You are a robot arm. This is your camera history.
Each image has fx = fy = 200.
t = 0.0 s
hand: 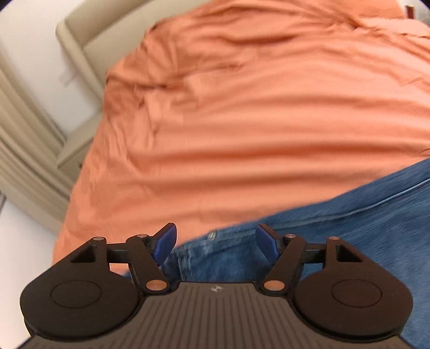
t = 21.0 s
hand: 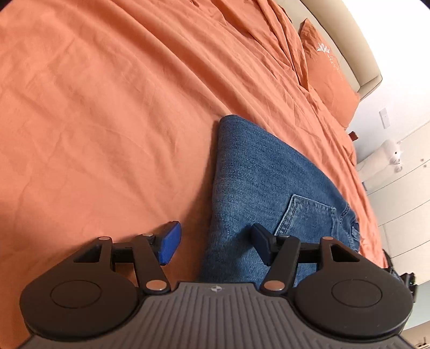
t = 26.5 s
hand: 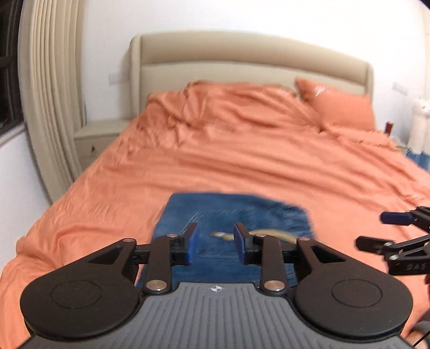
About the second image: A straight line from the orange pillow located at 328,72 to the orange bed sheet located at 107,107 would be 105.4 centimeters long.
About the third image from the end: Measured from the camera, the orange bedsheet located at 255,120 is 31.0 centimeters away.
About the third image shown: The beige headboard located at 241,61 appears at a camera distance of 117.0 centimeters.
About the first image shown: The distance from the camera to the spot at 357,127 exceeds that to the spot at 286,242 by 13.4 centimeters.
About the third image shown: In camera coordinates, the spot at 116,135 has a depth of 114.7 centimeters.
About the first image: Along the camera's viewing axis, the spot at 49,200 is 80.0 centimeters out.
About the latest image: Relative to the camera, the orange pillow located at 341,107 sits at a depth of 106.6 centimeters.
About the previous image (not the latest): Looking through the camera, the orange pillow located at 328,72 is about 79.5 centimeters away.
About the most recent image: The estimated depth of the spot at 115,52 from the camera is 114.1 centimeters.
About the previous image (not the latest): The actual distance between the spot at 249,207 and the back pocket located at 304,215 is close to 7.2 centimeters.
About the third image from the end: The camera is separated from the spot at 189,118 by 39.1 centimeters.
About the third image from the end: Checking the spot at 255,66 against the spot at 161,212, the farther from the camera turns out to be the spot at 255,66.
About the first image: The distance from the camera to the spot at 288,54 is 42.5 centimeters.
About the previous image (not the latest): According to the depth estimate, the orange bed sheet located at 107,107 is 13.1 centimeters from the camera.
